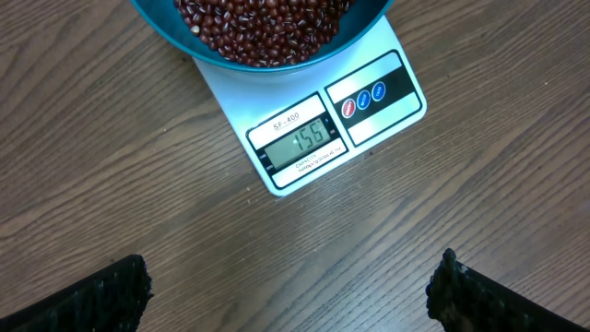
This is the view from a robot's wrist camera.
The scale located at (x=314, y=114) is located 166 mm from the end effector's fingertips.
